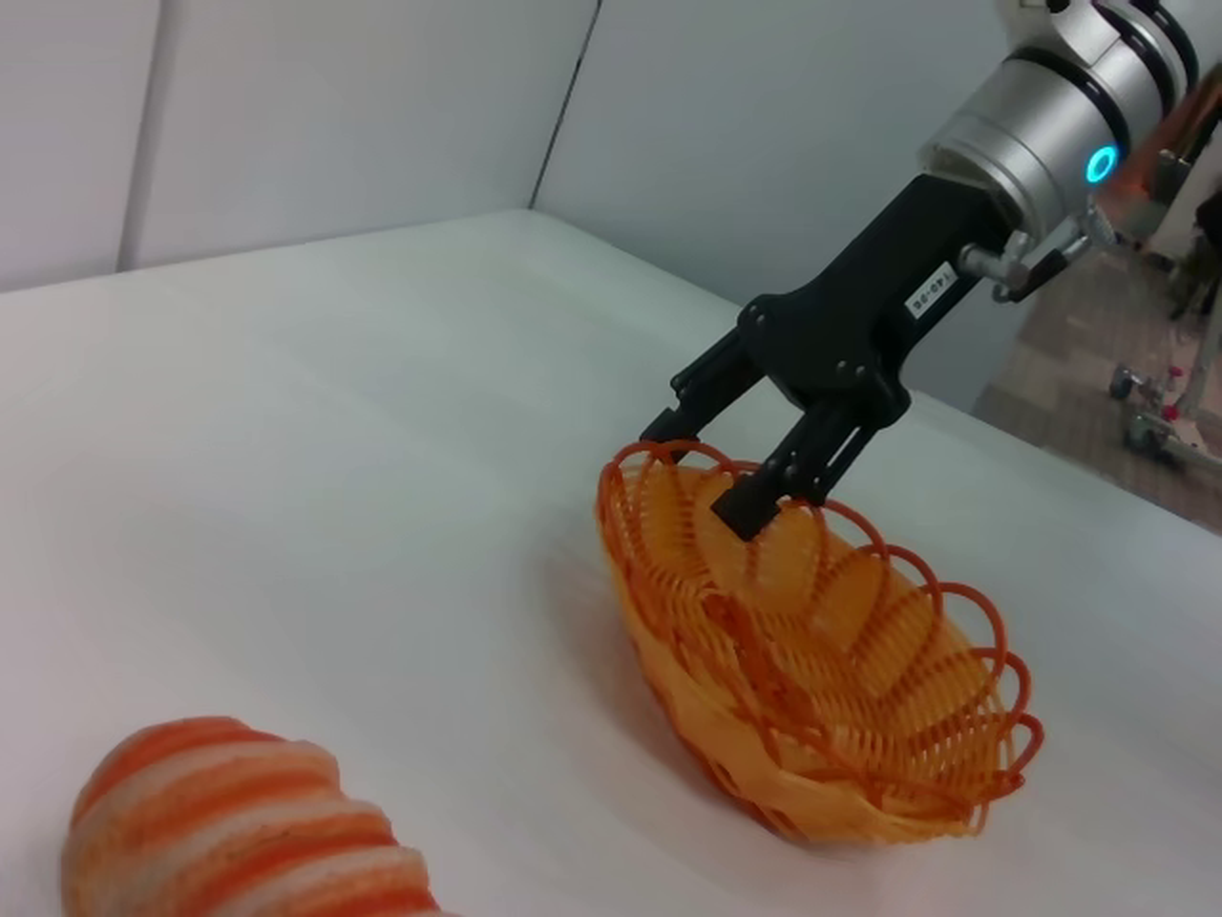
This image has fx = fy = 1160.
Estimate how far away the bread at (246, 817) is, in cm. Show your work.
Real size ≈ 6.0 cm
Edges: (71, 817), (386, 817)
Size in pixels = 386 - 71 = 315 px
Depth = focal length * real size / size in pixels = 1160 * 6.0 / 315 = 22.1 cm
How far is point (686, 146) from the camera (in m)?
0.801
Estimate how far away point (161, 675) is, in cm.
30.4
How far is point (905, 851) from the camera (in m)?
0.349
